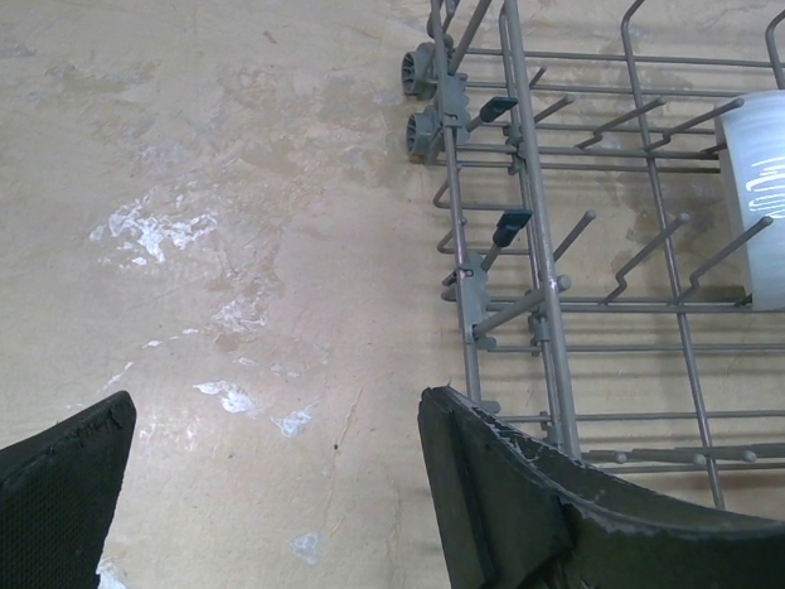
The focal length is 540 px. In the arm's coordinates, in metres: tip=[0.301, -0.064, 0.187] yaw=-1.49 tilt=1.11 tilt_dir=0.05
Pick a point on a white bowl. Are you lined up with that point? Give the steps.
White bowl: at (779, 133)
Where the gripper would land if it went straight down: (278, 432)
Error right in the image: about 0.231 m
Error up in the image: about 0.133 m
Image right, in the arm's axes = (cos(yaw), sin(yaw)) = (cos(-1.49), sin(-1.49)) = (0.081, -0.997)
Image up, in the arm's axes = (-sin(yaw), cos(yaw)) = (0.997, 0.081)
Move = error right * image right + error up * image up = 0.231 * (0.081, -0.997) + 0.133 * (0.997, 0.081) = (0.151, -0.220) m
New position = tip + move = (0.301, -0.064) + (0.151, -0.220) = (0.452, -0.284) m
Length of the move = sqrt(0.151^2 + (-0.220)^2) = 0.267 m
Lined up (within 0.02 m)? 0.267 >= 0.02, so no
